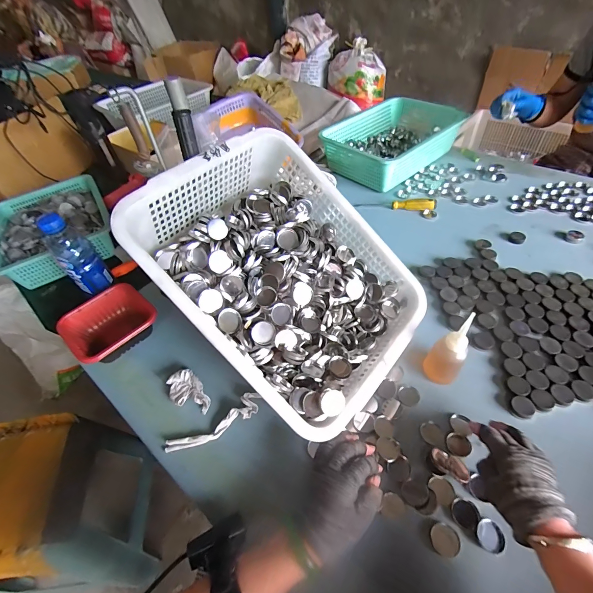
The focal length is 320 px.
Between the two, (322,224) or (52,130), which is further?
(52,130)

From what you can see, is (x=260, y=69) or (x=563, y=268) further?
(x=260, y=69)

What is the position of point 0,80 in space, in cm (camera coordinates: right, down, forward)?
(-85.9, -62.5, 92.9)

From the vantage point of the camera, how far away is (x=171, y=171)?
0.473m

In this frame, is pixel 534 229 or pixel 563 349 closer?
pixel 563 349

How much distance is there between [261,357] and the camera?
1.590 feet

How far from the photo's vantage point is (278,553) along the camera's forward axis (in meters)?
0.370

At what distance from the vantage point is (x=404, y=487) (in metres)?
0.432

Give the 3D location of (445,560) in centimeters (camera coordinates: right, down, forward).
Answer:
(18.1, 32.0, 38.9)

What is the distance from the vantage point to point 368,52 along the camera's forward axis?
2056 mm

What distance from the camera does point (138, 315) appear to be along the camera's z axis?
0.726 m

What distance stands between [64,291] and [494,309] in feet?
3.133

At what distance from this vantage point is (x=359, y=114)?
107.4cm

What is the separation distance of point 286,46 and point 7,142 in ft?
6.066

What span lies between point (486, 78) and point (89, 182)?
2.089 metres

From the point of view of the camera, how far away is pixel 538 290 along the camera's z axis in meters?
0.645

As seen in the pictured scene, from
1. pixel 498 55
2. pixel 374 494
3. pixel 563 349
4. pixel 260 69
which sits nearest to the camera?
pixel 374 494

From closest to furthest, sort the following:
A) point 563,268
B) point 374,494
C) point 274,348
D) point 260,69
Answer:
point 374,494 < point 274,348 < point 563,268 < point 260,69

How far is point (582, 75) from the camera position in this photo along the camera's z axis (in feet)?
2.947

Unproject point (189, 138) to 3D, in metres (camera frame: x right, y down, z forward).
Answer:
(-0.163, -0.240, 0.488)

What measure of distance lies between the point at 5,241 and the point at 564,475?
1.210m

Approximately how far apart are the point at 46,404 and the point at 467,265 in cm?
162.5

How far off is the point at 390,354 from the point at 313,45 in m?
2.379
